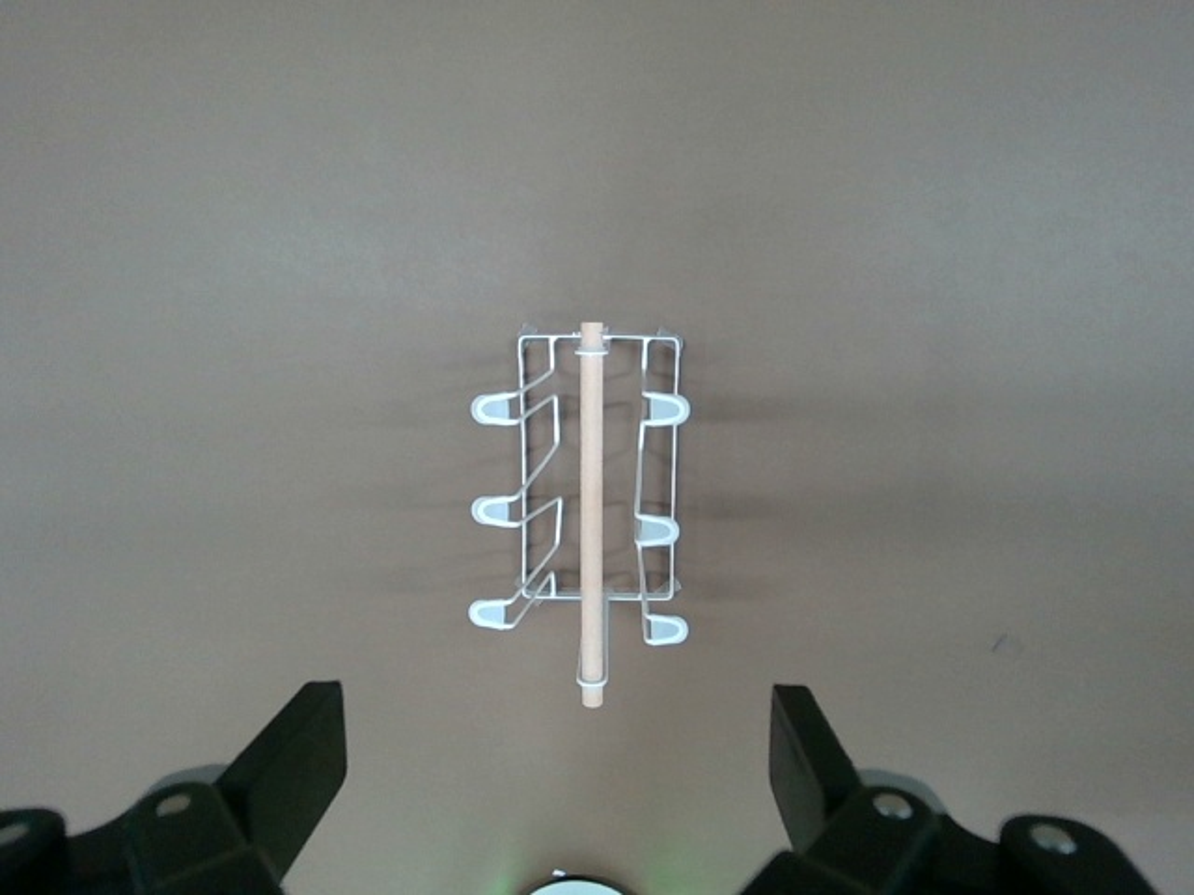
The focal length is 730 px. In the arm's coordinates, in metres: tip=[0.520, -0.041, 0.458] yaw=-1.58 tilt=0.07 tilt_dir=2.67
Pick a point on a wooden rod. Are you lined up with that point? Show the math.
Wooden rod: at (590, 330)
Going straight down, the gripper lands at: (601, 486)
Gap right in the picture ≈ -0.005 m
Gap up in the picture ≈ 0.094 m
Picture right, in the arm's axes = (cos(yaw), sin(yaw)) = (cos(-1.58), sin(-1.58)) = (-0.009, -1.000)
Picture up, in the arm's axes = (-sin(yaw), cos(yaw)) = (1.000, -0.009)
Move = gap right · picture right + gap up · picture up = -0.005 · (-0.009, -1.000) + 0.094 · (1.000, -0.009) = (0.094, 0.004) m
Goal = tip + move = (0.520, -0.041) + (0.094, 0.004) = (0.614, -0.037) m
Distance to move = √(0.094² + 0.004²) = 0.094 m
Lined up (within 0.02 m)? 0.094 ≥ 0.02, so no
